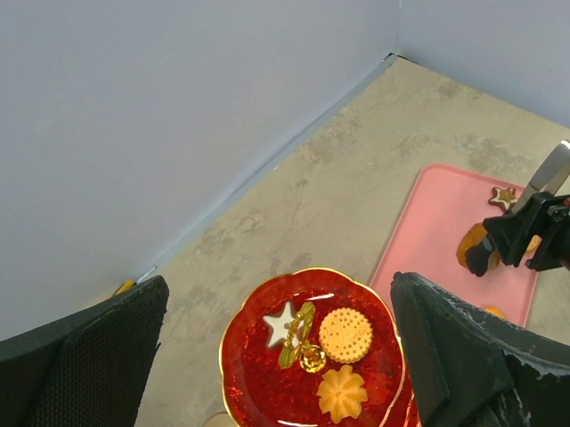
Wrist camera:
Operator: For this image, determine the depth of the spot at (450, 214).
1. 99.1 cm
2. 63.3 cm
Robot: 2
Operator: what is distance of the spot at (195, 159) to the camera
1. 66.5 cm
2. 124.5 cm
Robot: 1
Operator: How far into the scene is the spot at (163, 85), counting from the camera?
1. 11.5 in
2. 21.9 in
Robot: 2
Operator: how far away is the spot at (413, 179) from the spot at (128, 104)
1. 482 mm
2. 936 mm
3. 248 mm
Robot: 1
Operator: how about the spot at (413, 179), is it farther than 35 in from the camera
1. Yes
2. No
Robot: 2
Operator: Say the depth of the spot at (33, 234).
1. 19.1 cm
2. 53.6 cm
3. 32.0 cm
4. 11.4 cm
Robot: 2
